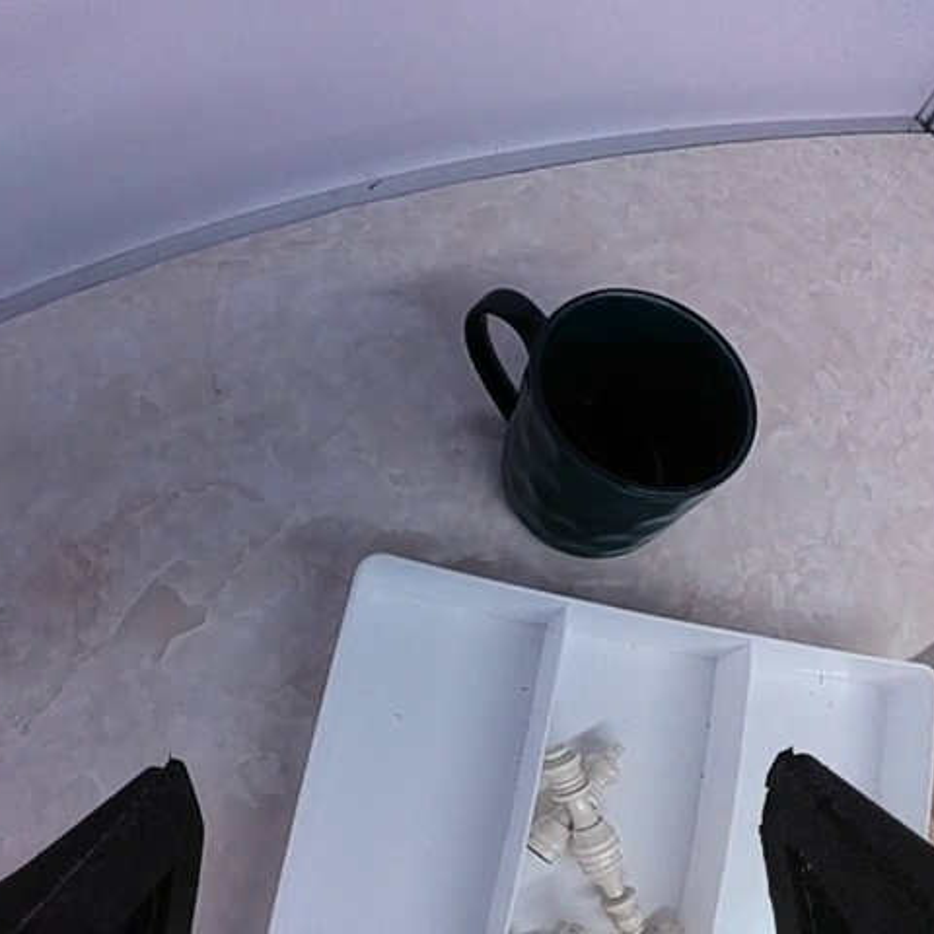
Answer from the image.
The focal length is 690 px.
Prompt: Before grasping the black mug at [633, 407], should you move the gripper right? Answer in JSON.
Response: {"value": true}

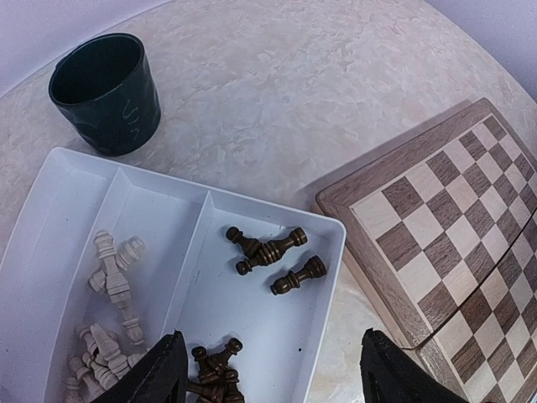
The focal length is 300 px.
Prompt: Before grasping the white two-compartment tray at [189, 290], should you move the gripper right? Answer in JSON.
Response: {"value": false}

